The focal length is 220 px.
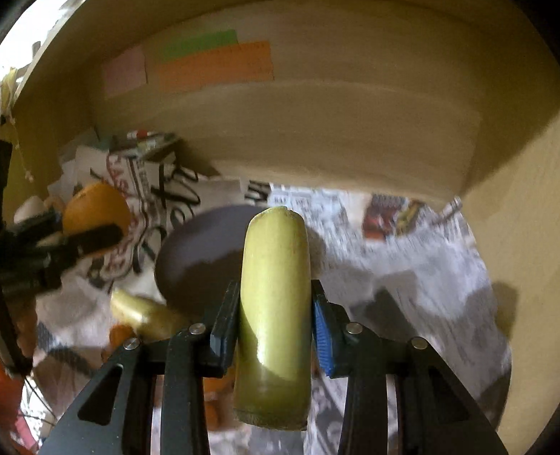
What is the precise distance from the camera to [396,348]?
0.217 ft

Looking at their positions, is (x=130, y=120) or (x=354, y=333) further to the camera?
(x=130, y=120)

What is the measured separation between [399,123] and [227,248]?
0.971 feet

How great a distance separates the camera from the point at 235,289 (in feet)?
0.343

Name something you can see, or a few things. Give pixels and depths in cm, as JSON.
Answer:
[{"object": "dark round plate", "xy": [204, 254], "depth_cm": 28.2}, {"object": "newspaper", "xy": [423, 254], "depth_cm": 27.7}]

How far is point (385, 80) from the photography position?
0.219 metres

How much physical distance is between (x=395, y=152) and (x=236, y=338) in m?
0.314

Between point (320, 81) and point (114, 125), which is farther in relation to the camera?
point (114, 125)

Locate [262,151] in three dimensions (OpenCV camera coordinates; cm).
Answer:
(-2.8, -12.2, 34.3)

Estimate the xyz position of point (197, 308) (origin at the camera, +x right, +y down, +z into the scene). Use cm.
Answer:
(-8.6, 8.4, 20.9)

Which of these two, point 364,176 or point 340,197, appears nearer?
point 364,176

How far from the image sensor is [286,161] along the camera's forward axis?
13.53 inches

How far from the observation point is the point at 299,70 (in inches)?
9.59

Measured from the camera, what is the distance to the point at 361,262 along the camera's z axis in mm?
274

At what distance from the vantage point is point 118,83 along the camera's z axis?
11.30 inches

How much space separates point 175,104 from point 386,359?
42.1cm

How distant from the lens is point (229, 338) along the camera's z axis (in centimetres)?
7.4

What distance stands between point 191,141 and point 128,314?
0.303 m
